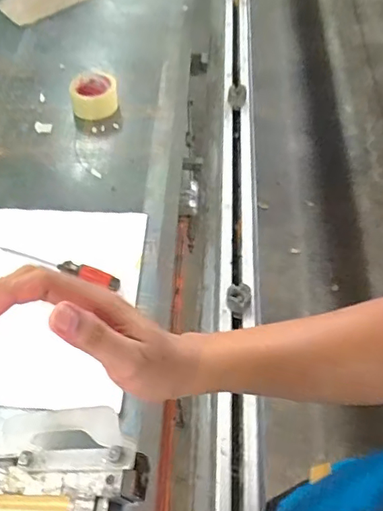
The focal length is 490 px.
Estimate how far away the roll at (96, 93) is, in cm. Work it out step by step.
Endpoints: (93, 70), (93, 122)
Physical size ≈ 11.2 cm
Size in the image = 122 - 70 = 52 px
Distance = focal length · physical size / size in the image = 490 · 11.2 / 52 = 105.5 cm
